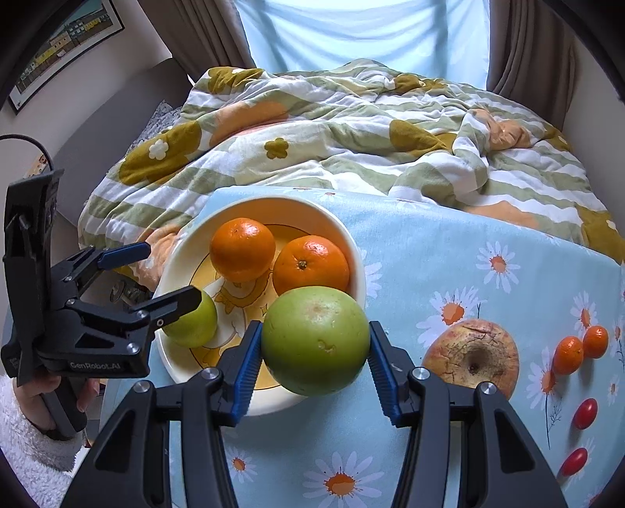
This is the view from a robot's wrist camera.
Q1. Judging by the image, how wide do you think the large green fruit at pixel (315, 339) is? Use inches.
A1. From the image, the width of the large green fruit at pixel (315, 339) is estimated at 1.8 inches.

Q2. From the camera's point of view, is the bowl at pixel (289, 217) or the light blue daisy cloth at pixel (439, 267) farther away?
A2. Between the light blue daisy cloth at pixel (439, 267) and the bowl at pixel (289, 217), the one lying at greater depth is the bowl.

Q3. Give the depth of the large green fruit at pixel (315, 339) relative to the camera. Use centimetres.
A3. The large green fruit at pixel (315, 339) has a depth from the camera of 8.8 centimetres.

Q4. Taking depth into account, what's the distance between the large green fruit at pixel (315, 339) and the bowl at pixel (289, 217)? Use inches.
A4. In the real scene, the large green fruit at pixel (315, 339) and the bowl at pixel (289, 217) are separated by 6.4 inches, point to point.

